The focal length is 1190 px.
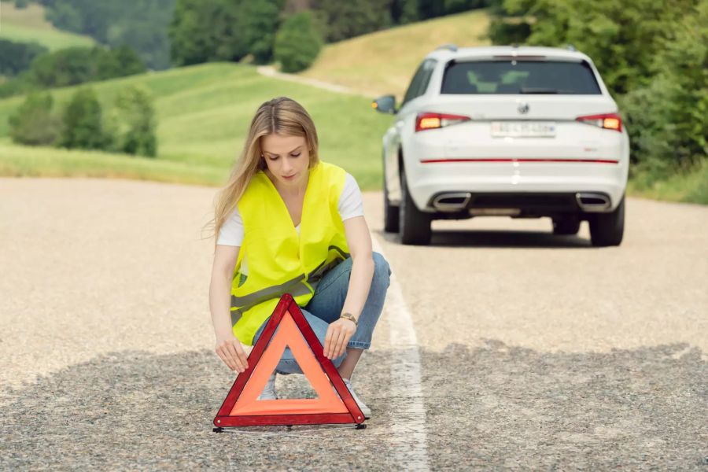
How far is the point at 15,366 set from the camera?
608 cm

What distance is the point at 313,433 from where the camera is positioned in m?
4.67

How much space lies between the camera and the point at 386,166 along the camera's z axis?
13.5 meters

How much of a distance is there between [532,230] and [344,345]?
36.3 ft

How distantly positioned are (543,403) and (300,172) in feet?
5.02

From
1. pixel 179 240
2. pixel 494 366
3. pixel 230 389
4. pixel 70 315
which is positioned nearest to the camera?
pixel 230 389

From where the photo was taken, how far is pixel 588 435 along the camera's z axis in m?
4.63

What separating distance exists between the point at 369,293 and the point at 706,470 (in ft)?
4.89

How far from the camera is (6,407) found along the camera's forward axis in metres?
5.14

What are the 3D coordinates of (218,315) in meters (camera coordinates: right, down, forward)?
(-0.53, 0.31, 4.65)

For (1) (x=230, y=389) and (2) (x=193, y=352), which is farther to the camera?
(2) (x=193, y=352)

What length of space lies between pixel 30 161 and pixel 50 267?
22.8 m

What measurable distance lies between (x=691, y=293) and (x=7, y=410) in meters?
5.52

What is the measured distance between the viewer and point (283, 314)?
469 cm

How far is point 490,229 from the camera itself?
15.5m

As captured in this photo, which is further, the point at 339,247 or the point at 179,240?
the point at 179,240

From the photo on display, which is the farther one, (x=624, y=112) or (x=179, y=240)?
(x=624, y=112)

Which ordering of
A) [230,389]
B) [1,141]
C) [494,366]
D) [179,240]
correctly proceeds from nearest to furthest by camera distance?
[230,389] < [494,366] < [179,240] < [1,141]

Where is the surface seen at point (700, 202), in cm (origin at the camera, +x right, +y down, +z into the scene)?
(560, -54, 1928)

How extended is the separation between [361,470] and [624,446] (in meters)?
1.05

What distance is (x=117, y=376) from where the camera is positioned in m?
5.82

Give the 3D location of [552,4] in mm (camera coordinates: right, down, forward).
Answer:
(6302, -7350, 37844)

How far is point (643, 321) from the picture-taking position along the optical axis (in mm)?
7543
